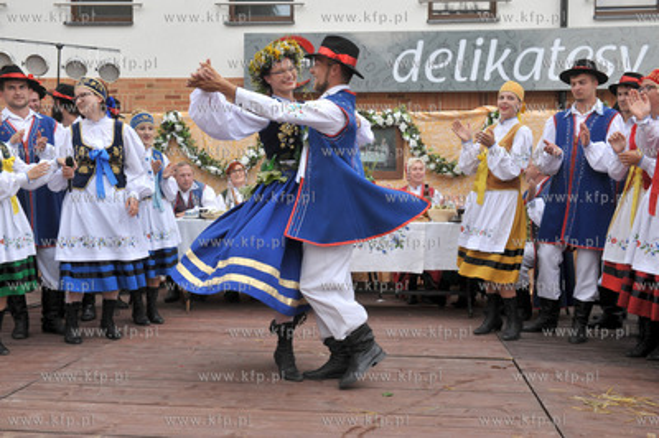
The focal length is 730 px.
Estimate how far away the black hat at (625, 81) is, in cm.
530.0
